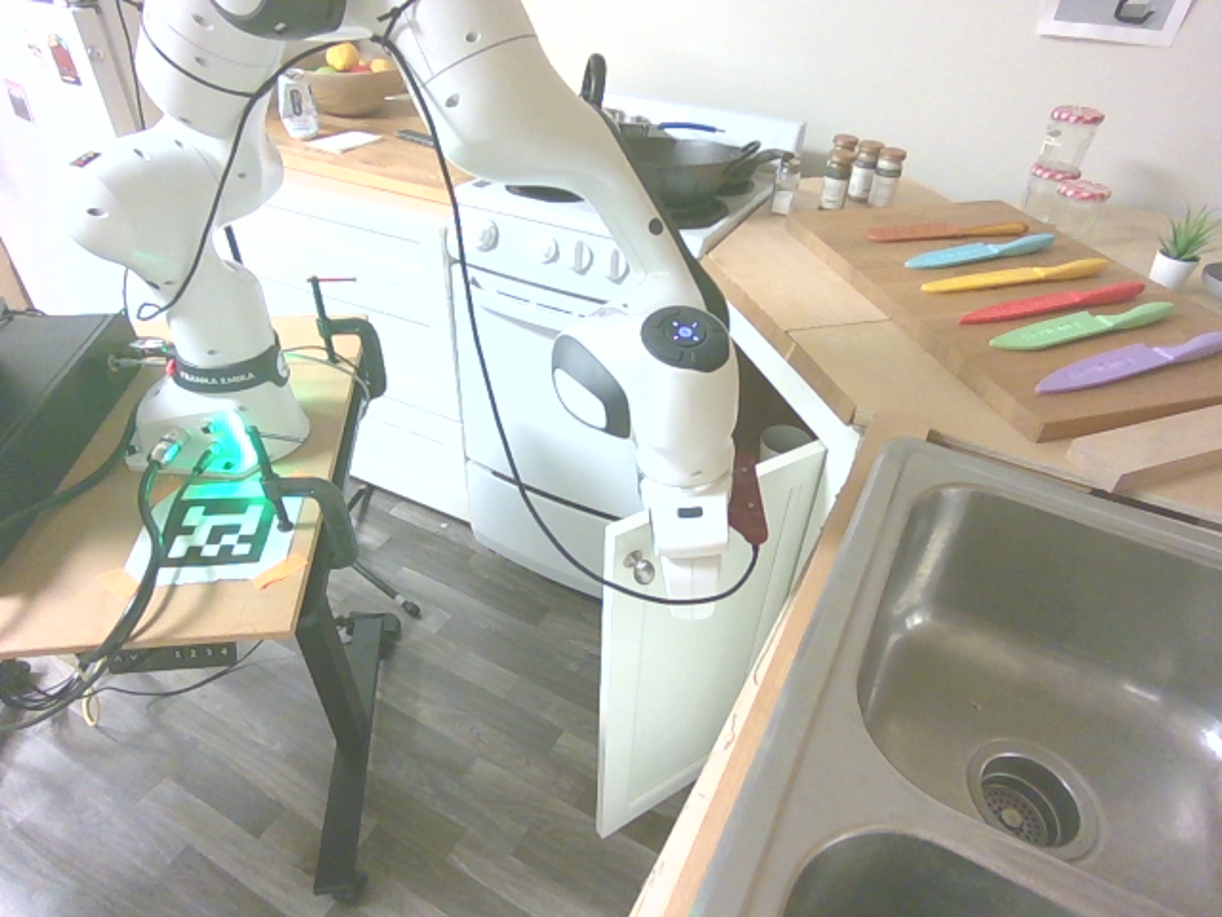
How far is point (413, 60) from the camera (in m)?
0.555
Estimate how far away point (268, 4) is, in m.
0.529
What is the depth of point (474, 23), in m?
0.537
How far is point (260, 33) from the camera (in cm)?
55.3
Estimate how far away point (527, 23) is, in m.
0.565
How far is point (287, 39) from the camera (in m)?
0.563
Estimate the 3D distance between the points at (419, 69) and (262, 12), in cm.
11.2
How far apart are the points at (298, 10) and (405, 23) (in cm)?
7.4
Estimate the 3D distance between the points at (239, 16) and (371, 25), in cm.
9.1
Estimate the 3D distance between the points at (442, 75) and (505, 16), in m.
0.062
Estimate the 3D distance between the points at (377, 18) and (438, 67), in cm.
6.5
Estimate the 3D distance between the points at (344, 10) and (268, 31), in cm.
5.9
